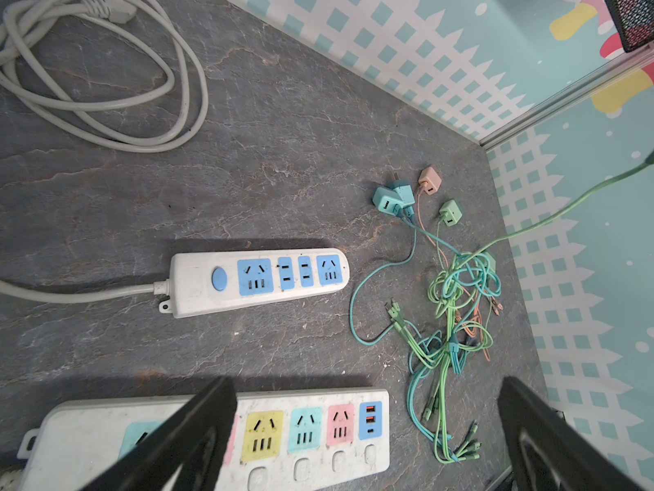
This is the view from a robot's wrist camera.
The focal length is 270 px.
planar TCP move to the large power strip @ (309, 440) - 2.1 inches to the left, then 7.9 inches down.
distance, fingertips to the small power strip @ (216, 282) - 8.4 inches.
